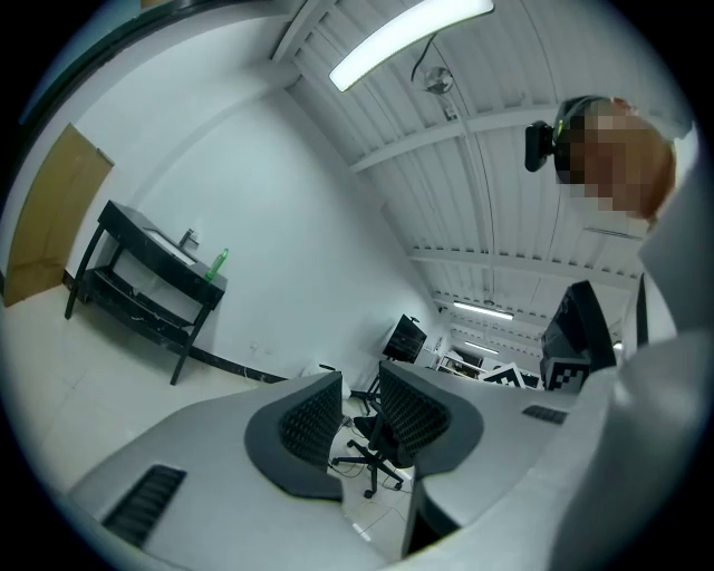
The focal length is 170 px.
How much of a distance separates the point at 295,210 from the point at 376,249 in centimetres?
125.8

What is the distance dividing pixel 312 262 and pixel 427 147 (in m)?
1.71

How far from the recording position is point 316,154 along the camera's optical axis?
1.56m

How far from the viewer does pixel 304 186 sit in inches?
61.82

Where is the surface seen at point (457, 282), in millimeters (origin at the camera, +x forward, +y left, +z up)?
(3115, -2001, 12)

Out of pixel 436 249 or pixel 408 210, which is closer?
pixel 408 210

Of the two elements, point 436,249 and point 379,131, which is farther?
point 436,249

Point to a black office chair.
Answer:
[367,457]

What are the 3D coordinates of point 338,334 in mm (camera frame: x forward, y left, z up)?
(2220, 272, -689)

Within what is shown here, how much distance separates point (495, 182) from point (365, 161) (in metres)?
1.40

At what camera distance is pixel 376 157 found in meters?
1.57

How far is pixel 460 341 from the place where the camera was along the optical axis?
4619mm

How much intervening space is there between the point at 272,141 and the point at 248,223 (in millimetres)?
869

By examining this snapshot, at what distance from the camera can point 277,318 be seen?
64.72 inches

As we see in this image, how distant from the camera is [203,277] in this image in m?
0.83

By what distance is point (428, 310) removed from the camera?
3.98 meters

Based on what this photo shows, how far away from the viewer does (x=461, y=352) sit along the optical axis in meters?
4.69

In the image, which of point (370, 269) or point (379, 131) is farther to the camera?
point (370, 269)
